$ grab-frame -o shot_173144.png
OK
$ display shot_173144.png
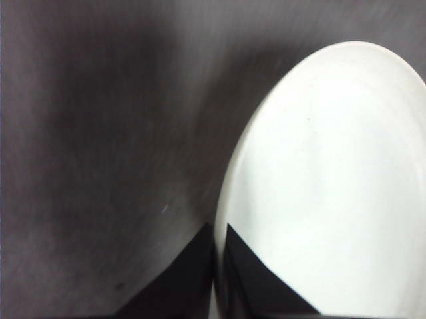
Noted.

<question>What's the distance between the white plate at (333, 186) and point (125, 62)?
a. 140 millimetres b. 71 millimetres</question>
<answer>a</answer>
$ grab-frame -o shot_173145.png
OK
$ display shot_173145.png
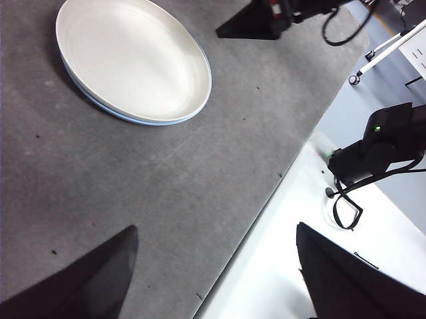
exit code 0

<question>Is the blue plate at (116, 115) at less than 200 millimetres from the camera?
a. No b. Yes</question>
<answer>a</answer>
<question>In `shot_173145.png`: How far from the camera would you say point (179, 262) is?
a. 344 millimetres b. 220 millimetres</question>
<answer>a</answer>
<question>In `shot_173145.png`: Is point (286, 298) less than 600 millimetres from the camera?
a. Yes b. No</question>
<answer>a</answer>
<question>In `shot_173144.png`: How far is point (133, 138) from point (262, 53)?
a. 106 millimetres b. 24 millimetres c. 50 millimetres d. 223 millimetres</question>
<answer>a</answer>
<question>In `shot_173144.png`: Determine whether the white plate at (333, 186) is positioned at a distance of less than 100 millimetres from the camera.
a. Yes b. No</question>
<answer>b</answer>
